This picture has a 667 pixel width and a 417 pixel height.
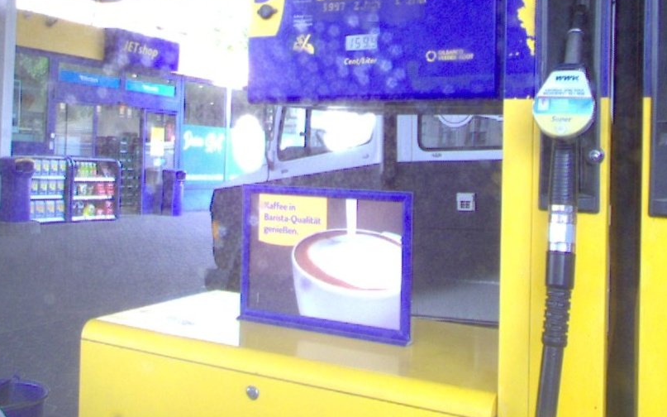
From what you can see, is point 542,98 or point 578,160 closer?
point 542,98

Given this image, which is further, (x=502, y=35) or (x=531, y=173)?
(x=531, y=173)

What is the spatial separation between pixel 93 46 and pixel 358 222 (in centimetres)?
1040

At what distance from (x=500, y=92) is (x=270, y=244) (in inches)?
195

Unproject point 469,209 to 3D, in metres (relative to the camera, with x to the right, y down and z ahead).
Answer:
(0.87, 0.00, 5.51)

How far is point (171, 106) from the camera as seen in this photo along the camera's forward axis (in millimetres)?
16884

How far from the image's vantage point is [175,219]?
1590 cm

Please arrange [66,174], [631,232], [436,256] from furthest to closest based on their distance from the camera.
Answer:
[66,174], [436,256], [631,232]

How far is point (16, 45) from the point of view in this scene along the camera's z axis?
11902 millimetres

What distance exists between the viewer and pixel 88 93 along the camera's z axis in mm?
14588

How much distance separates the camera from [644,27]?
1.18 meters

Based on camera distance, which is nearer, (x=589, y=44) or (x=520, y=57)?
(x=520, y=57)

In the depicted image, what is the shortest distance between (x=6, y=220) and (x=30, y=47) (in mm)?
3274

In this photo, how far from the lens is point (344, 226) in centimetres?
579

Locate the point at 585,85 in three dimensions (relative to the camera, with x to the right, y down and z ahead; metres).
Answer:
(0.34, -0.17, 1.16)

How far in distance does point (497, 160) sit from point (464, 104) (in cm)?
11

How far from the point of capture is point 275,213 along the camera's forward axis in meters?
6.11

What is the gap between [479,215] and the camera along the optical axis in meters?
5.48

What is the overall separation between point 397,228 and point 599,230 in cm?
145

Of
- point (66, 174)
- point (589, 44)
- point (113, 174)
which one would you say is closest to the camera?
point (589, 44)

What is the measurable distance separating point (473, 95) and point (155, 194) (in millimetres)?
15694

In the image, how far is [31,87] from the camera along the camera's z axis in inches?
772

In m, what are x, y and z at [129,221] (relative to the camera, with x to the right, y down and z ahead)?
(-3.79, 0.23, 14.77)
